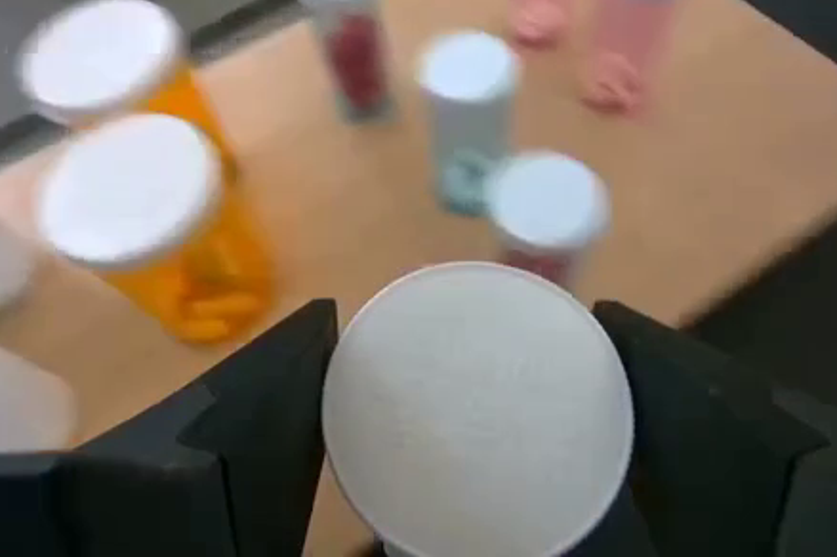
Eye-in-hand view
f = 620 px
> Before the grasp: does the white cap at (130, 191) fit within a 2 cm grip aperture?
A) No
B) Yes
A
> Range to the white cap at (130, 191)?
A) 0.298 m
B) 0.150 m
B
